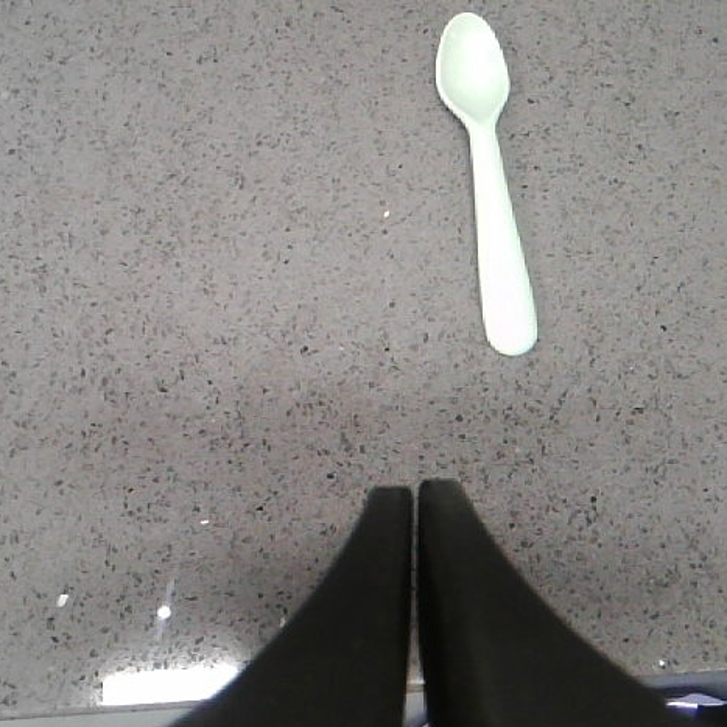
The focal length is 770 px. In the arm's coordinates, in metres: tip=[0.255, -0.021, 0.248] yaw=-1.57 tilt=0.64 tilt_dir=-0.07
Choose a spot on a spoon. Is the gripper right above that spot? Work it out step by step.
Spoon: pixel (470, 70)
Going straight down, the gripper lands at: (379, 539)
Offset right in the picture: about 0.037 m
Offset up in the picture: about 0.200 m
Picture right, in the arm's axes = (cos(yaw), sin(yaw)) = (cos(-1.57), sin(-1.57)) = (0.001, -1.000)
Picture up, in the arm's axes = (-sin(yaw), cos(yaw)) = (1.000, 0.001)
Move = offset right * picture right + offset up * picture up = 0.037 * (0.001, -1.000) + 0.200 * (1.000, 0.001) = (0.200, -0.037) m
Target = tip + move = (0.255, -0.021) + (0.200, -0.037) = (0.455, -0.058) m
Length of the move = sqrt(0.200^2 + (-0.037)^2) = 0.203 m
Lined up (within 0.02 m)? 0.203 >= 0.02, so no
